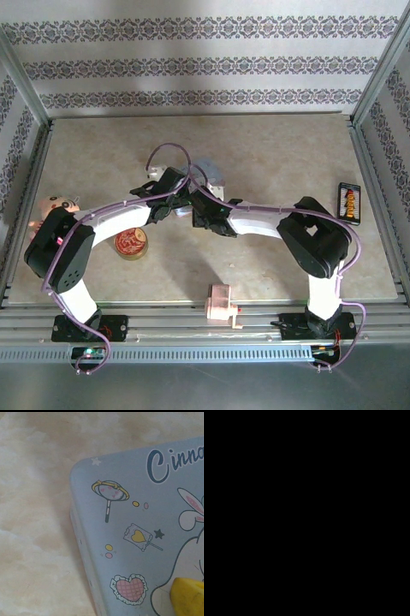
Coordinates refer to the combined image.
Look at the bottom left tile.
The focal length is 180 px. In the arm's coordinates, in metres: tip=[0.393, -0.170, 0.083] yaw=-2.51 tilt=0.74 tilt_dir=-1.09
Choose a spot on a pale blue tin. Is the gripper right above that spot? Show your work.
Pale blue tin: at (156, 538)
Where the gripper would land: (72, 580)
Error right in the image ≈ 0.041 m
Error up in the image ≈ 0.025 m
Image right, in the arm's axes = (cos(yaw), sin(yaw)) = (cos(-2.51), sin(-2.51)) = (-0.807, -0.590)
Image up, in the arm's axes = (-sin(yaw), cos(yaw)) = (0.590, -0.807)
Move = error right * image right + error up * image up = 0.041 * (-0.807, -0.590) + 0.025 * (0.590, -0.807) = (-0.018, -0.044) m
Target = tip + move = (0.393, -0.170) + (-0.018, -0.044) = (0.375, -0.214) m
Length of the move = sqrt((-0.018)^2 + (-0.044)^2) = 0.048 m
Lined up (within 0.02 m)? 0.048 >= 0.02, so no
